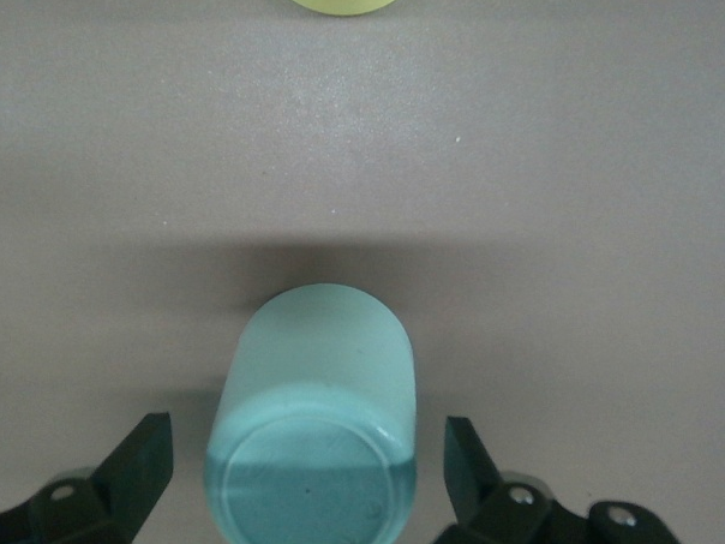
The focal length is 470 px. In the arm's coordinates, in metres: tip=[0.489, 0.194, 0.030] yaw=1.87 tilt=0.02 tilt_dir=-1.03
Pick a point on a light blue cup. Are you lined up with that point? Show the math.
Light blue cup: at (316, 432)
Where the gripper would land: (313, 428)
Gap right in the image ≈ 0.005 m
Gap up in the image ≈ 0.023 m
Image right, in the arm's axes = (cos(yaw), sin(yaw)) = (cos(1.87), sin(1.87)) = (-0.295, 0.956)
Image up, in the arm's axes = (-sin(yaw), cos(yaw)) = (-0.956, -0.295)
Move = gap right * image right + gap up * image up = 0.005 * (-0.295, 0.956) + 0.023 * (-0.956, -0.295) = (-0.023, -0.002) m
Target = tip + move = (0.489, 0.194) + (-0.023, -0.002) = (0.466, 0.192) m
Distance to move = sqrt((-0.023)^2 + (-0.002)^2) = 0.023 m
Lined up (within 0.02 m)? 0.023 >= 0.02, so no
